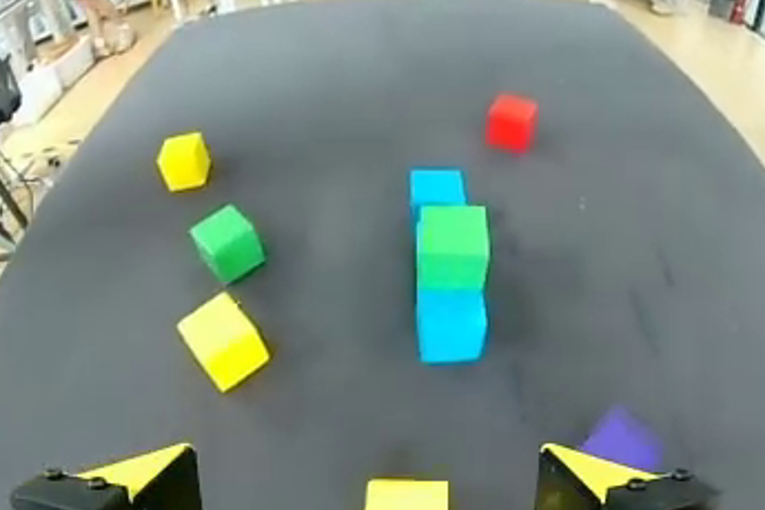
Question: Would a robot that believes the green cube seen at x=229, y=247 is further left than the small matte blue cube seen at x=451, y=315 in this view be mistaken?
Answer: no

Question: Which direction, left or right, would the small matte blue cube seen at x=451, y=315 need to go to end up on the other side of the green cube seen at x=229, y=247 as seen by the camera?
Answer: left

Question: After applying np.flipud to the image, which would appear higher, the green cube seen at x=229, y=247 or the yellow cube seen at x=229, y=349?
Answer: the yellow cube

